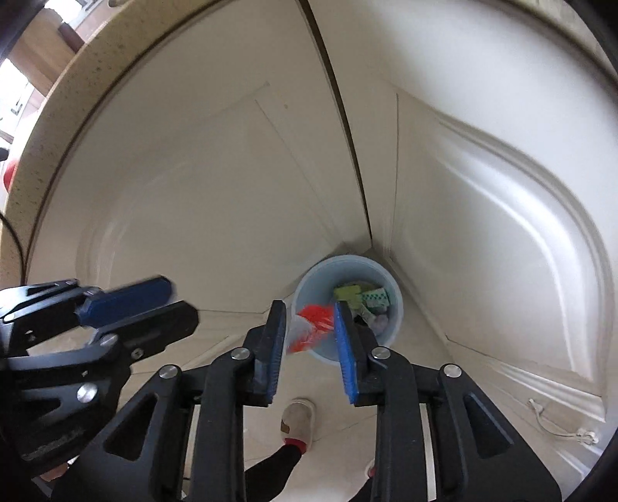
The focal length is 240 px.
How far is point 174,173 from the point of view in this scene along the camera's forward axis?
0.17m

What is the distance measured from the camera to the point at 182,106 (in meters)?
0.12

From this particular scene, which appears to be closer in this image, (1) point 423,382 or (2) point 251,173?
(1) point 423,382

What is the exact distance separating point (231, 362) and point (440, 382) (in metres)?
0.07

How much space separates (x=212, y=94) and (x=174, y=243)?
170 millimetres

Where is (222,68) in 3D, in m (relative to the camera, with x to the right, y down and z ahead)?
(-0.055, -0.121, 0.114)

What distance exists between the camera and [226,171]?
198 mm

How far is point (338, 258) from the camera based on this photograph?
1.655ft

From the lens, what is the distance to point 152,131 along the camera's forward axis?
0.12m

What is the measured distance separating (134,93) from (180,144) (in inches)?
2.31

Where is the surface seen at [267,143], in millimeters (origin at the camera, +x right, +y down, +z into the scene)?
(-35, -98, 195)

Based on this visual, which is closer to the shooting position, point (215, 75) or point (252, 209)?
point (215, 75)

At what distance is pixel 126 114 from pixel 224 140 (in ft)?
0.28

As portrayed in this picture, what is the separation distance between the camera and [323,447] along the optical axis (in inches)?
22.81

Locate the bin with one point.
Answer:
(349, 304)

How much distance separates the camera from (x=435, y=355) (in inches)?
21.00

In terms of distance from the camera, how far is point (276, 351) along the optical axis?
0.09 m

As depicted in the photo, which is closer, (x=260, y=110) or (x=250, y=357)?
(x=250, y=357)
